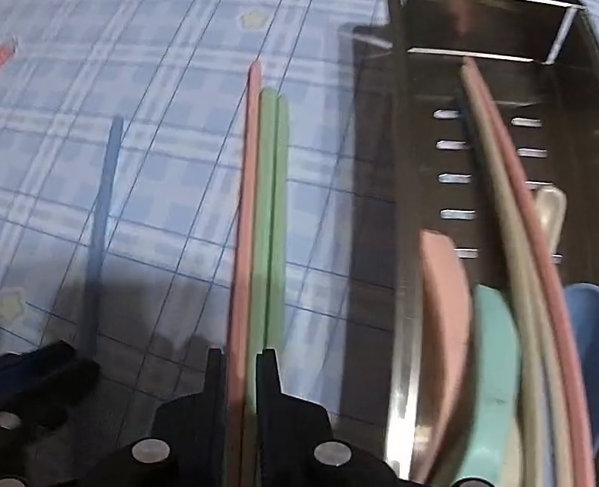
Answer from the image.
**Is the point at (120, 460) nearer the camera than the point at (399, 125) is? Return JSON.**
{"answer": true}

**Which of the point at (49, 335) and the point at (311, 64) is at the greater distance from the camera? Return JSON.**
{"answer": "point at (311, 64)"}

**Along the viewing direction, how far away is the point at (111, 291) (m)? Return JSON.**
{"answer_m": 0.186}

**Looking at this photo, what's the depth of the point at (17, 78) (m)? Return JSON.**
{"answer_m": 0.237}

